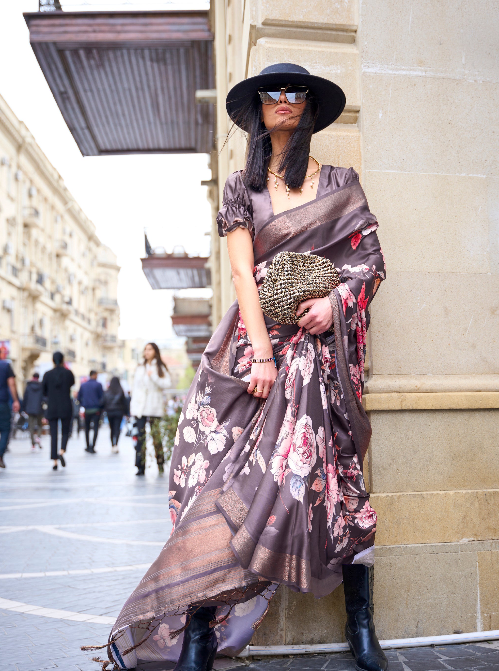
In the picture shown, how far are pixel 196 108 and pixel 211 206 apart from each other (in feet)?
12.1

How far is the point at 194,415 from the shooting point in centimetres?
274

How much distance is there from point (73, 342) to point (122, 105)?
156 ft

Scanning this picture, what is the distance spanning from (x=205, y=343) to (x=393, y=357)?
27689 millimetres

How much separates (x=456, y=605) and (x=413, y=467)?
25.0 inches

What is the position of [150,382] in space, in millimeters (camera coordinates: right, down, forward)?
(-1445, 684, 9601)

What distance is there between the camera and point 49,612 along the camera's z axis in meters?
3.41

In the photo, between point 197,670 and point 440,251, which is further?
point 440,251

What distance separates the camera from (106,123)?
11.5 metres

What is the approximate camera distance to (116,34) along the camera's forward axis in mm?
8581

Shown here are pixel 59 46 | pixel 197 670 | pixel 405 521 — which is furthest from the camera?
pixel 59 46

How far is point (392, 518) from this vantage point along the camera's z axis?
2.97m

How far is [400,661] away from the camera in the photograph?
268 cm

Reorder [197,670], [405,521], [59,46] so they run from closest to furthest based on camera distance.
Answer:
[197,670]
[405,521]
[59,46]

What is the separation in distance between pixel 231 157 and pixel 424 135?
3062 millimetres

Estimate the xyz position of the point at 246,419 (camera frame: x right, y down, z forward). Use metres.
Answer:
(-0.01, 0.34, 2.64)

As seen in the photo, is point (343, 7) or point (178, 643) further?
point (343, 7)

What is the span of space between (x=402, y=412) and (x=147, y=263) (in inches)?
609

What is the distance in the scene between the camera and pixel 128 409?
51.6 ft

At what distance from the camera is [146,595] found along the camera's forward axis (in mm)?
2397

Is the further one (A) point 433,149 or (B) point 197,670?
(A) point 433,149

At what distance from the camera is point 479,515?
10.1 ft

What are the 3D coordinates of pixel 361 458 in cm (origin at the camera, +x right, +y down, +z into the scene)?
(45, 50, 265)
